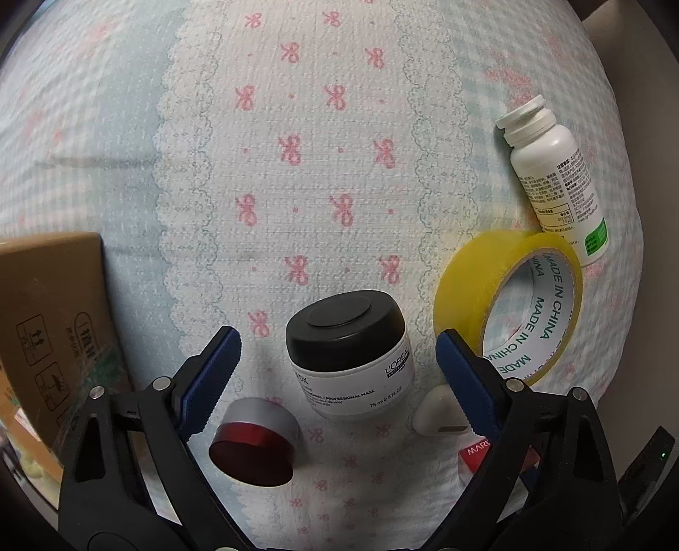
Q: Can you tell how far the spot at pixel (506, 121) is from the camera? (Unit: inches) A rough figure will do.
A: around 4 in
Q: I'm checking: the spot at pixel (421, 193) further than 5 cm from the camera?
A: yes
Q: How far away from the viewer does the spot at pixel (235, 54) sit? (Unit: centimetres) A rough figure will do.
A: around 11 cm
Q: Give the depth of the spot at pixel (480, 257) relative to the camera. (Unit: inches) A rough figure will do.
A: around 5 in
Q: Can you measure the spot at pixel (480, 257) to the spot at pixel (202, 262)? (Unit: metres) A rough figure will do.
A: around 0.14 m
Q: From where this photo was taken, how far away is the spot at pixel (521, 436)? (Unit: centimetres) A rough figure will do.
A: around 4 cm
